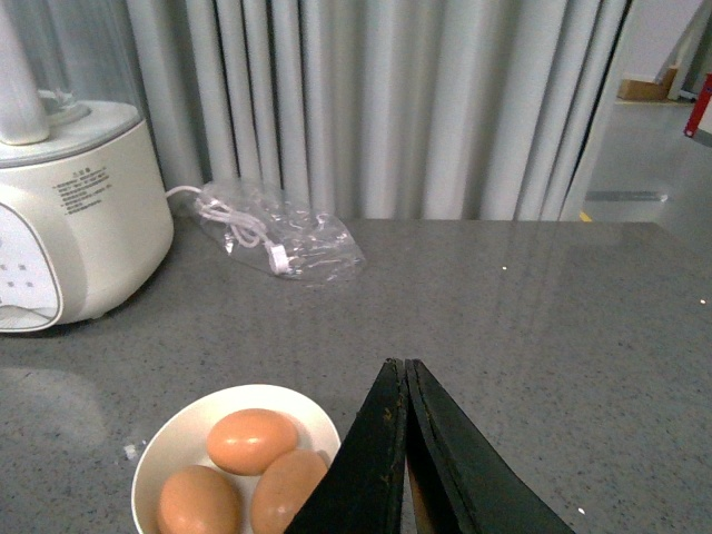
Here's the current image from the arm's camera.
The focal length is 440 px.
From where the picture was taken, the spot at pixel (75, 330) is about 42.5 centimeters away.
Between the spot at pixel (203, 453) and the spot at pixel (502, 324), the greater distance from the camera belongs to the spot at pixel (502, 324).
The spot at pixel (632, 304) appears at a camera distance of 47.7 centimeters.
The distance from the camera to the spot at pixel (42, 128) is 34.4 centimeters.
